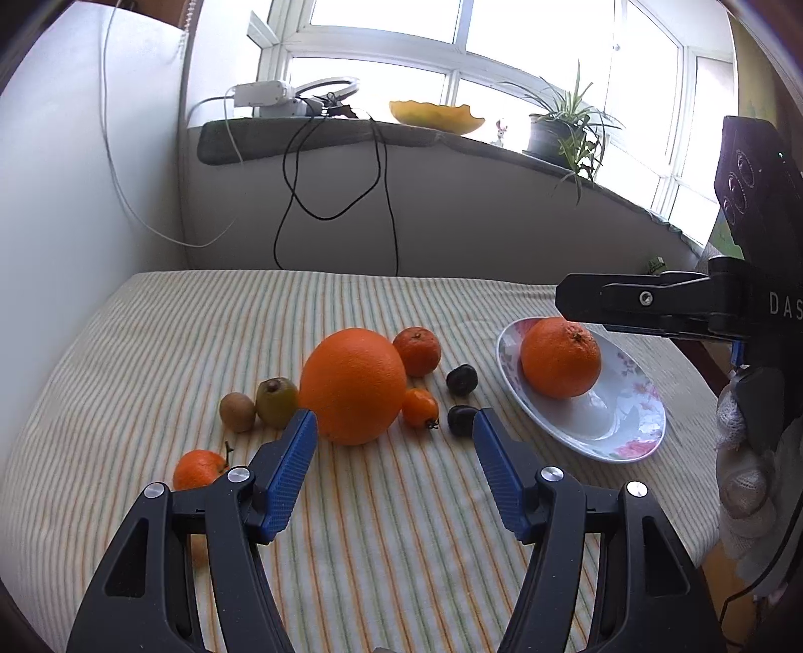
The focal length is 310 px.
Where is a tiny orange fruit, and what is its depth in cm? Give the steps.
Location: (419, 408)
Edge pixels: (420, 388), (420, 429)
Size in the image = 429 - 388 = 41 px
Physical size ≈ 2.8 cm
Distance from the camera = focal length * physical size / size in the image = 310 * 2.8 / 41 = 21.2 cm
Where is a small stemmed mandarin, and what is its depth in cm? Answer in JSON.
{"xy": [196, 468], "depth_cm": 12.0}
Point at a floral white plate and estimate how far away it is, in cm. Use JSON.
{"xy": [623, 431], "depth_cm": 19.9}
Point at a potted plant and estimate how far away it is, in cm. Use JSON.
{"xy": [561, 131], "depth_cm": 45.7}
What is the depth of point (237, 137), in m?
0.39
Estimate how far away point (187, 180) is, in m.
0.41
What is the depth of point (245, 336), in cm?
25.3
